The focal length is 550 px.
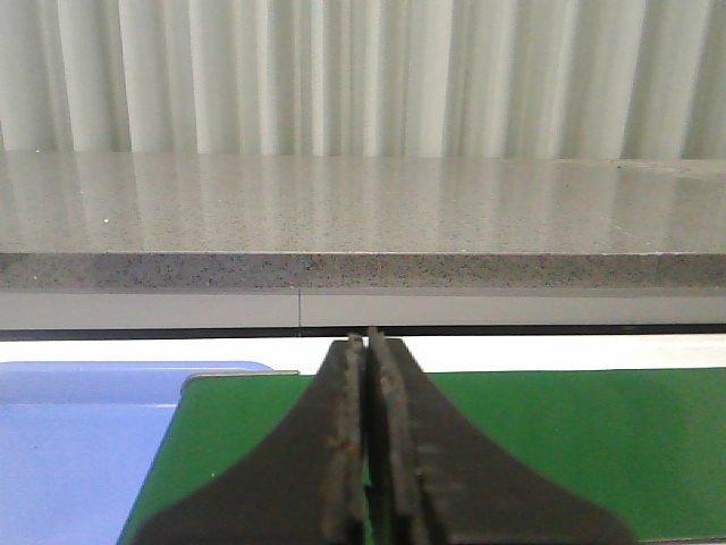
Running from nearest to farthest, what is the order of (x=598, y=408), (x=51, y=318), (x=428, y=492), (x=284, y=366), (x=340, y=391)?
(x=428, y=492) < (x=340, y=391) < (x=598, y=408) < (x=284, y=366) < (x=51, y=318)

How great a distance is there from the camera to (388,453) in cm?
8.4

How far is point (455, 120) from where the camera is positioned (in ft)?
3.569

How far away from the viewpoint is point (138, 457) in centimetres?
40.7

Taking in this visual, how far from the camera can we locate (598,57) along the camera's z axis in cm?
105.2

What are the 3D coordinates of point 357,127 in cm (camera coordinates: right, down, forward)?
(-1.2, -24.0, 111.7)

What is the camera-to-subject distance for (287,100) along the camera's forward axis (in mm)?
1102

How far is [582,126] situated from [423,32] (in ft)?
1.191

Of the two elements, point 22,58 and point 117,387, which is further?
point 22,58

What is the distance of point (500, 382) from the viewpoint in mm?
388

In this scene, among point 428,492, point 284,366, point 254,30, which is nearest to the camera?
point 428,492

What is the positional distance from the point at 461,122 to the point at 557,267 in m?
0.578

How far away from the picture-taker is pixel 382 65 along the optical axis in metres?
1.060

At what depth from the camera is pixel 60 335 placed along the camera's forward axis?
58.6cm

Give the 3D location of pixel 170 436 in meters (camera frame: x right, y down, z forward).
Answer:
(-0.114, 0.111, 0.329)

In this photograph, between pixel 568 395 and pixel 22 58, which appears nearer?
pixel 568 395

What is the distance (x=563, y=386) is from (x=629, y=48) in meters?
0.855

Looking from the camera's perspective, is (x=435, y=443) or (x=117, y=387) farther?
(x=117, y=387)

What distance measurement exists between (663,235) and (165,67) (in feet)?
3.026

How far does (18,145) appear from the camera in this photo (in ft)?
3.624

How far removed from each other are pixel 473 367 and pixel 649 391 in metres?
0.181

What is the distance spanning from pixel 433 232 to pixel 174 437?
0.387 m

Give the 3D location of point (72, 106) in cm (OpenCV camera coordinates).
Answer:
(-56.3, -27.2, 108.1)
